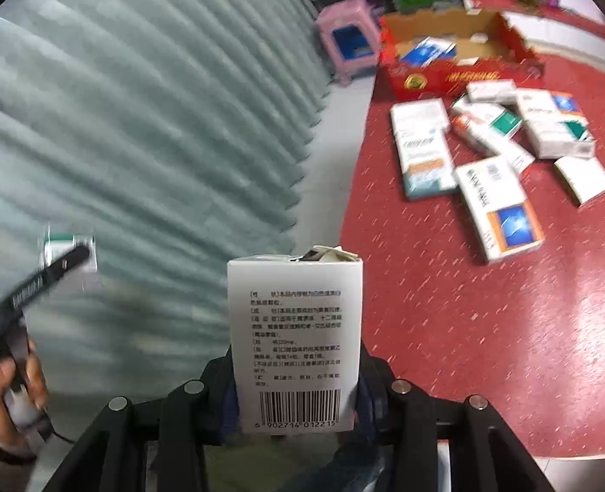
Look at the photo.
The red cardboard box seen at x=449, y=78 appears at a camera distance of 332 millimeters.
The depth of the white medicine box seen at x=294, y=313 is 88 millimeters.
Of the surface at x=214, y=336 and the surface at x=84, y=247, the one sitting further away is the surface at x=214, y=336.
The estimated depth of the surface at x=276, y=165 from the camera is 1069 millimeters.
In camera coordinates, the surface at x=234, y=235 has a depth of 874 millimeters.
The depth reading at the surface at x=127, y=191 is 545 millimeters.
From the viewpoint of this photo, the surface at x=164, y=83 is 590 millimeters away.
